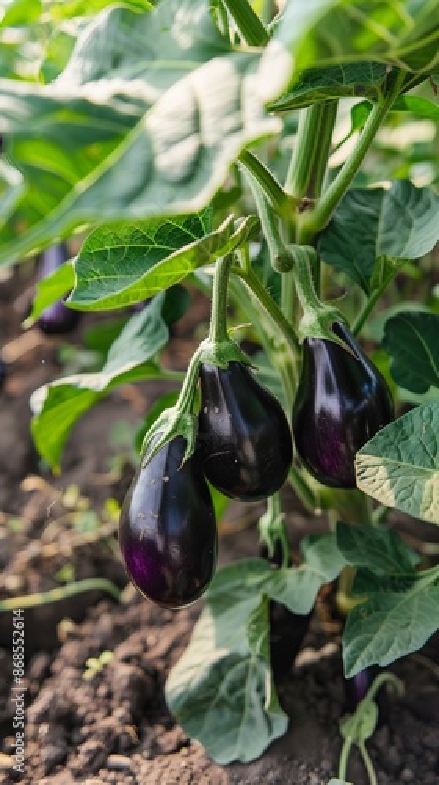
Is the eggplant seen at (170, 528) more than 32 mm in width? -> Yep
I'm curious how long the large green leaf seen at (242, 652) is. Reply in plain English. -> Looks like 187 mm.
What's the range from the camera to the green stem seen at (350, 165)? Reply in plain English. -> That's 939 mm.
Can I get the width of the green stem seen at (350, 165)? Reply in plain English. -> I'd estimate 11 mm.
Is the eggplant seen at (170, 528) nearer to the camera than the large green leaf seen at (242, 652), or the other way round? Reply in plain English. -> Going with the eggplant.
